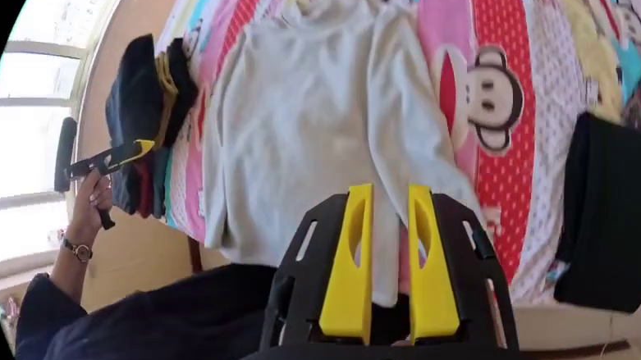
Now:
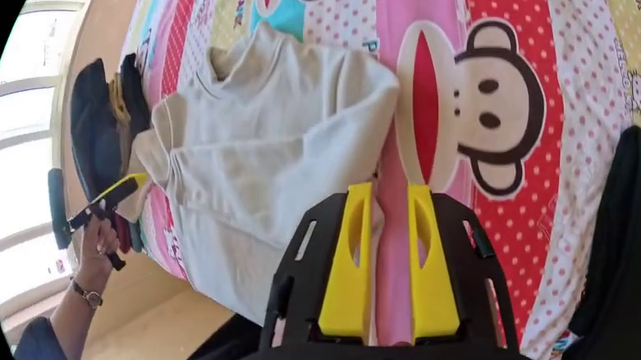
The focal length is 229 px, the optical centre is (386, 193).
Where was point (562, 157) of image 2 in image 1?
[536, 130]
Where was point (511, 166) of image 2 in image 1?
[502, 134]
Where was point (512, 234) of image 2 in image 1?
[505, 178]
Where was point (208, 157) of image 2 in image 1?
[279, 120]
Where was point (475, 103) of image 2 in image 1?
[479, 95]
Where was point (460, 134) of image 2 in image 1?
[470, 113]
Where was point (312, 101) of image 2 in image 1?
[374, 87]
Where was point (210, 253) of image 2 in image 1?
[260, 204]
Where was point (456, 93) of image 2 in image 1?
[467, 88]
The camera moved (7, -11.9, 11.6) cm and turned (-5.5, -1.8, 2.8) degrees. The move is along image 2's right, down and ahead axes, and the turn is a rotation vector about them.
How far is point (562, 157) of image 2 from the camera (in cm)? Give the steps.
Match in image 1: (536, 130)
Lens distortion: too large to triangulate
Depth by eye ≈ 21.5 cm
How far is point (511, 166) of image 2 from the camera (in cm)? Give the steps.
Match in image 1: (502, 134)
Lens distortion: too large to triangulate
Depth by eye ≈ 23.2 cm
